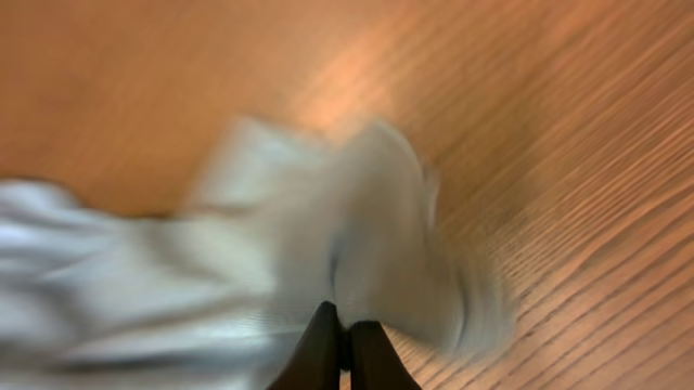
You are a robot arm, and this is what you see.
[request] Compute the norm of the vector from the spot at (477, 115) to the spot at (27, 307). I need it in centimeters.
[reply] Roughly 29.6 centimeters.
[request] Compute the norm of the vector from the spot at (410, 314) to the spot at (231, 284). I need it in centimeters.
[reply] Roughly 10.3 centimeters.
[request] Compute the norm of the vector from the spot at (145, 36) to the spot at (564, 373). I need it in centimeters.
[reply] Roughly 29.2 centimeters.
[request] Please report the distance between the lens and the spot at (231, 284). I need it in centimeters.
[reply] Roughly 20.3 centimeters.
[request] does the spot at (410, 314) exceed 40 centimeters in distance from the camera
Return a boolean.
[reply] False
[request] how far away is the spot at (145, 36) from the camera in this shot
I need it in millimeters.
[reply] Roughly 184 millimeters.
